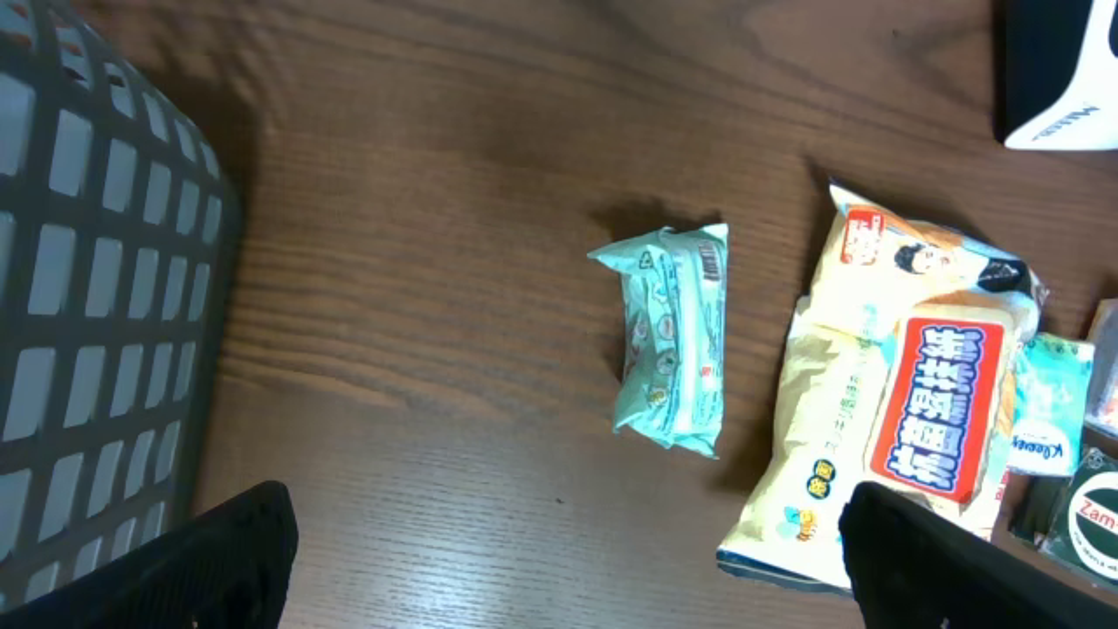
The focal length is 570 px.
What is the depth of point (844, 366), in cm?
29.0
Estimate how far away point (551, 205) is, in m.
0.323
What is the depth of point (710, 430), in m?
0.298
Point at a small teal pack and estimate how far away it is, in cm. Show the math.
Location: (669, 262)
Endpoints: (653, 439), (658, 231)
Size in pixels = sqrt((658 - 653)^2 + (439 - 231)^2) = 208 px
Actual size ≈ 10.6 cm
Distance = focal length * actual size / size in pixels = 570 * 10.6 / 208 = 29.0 cm
